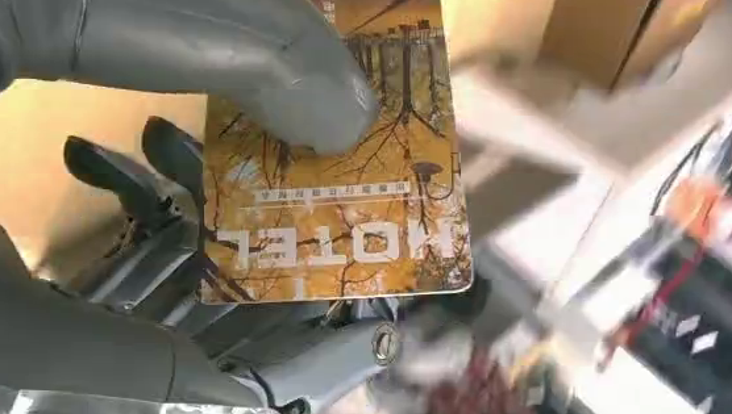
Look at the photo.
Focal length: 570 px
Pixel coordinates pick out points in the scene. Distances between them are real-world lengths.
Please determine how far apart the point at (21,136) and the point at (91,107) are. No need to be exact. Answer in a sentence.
It comes to 0.05 m.
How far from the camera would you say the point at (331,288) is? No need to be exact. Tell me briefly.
Depth: 0.12 m.
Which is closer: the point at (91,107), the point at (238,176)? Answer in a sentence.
The point at (238,176) is in front.
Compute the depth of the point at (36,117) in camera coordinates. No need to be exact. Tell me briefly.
Close to 0.38 m.
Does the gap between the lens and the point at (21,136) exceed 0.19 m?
Yes.
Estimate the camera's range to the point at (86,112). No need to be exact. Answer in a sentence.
The point at (86,112) sits about 0.41 m away.
